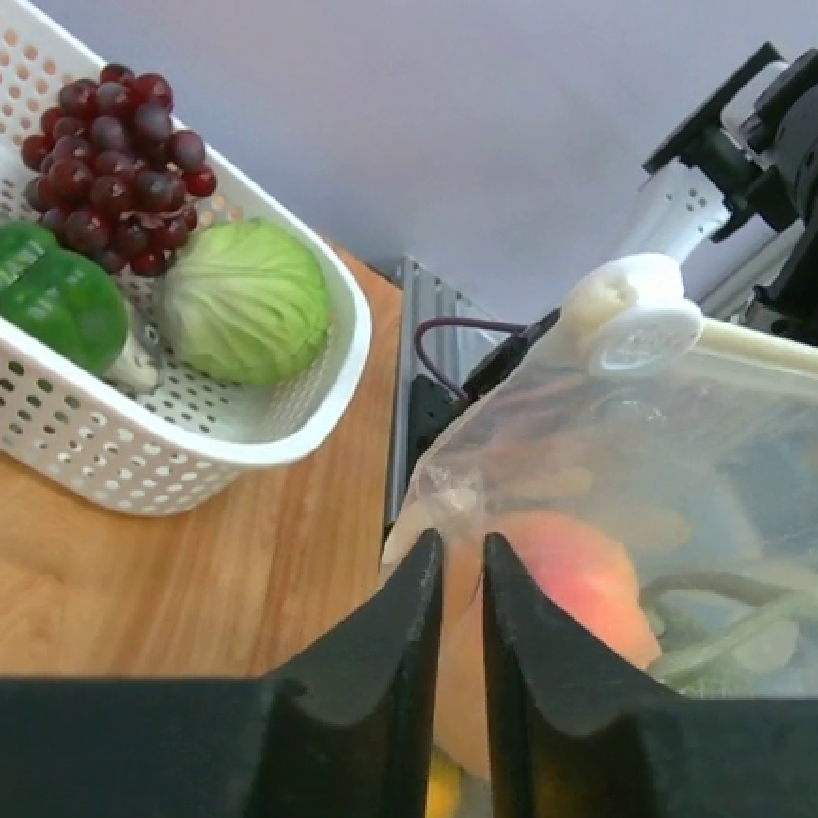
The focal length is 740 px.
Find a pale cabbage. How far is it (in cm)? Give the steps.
Pixel: (247, 301)
Edges: (179, 256), (317, 358)
Size in pixels = √((317 − 179)² + (358 − 256)²) = 172 px
Real size ≈ 9.2 cm
Depth = focal length × real size ÷ size in pixels = 740 × 9.2 ÷ 172 = 39.6 cm
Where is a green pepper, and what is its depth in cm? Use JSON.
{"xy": [40, 292], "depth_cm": 27.6}
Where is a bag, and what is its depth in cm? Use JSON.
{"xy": [756, 506], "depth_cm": 14.6}
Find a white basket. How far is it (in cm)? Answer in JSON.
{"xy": [228, 452], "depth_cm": 30.2}
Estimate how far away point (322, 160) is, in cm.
69.9
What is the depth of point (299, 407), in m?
0.405
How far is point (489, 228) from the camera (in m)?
0.762
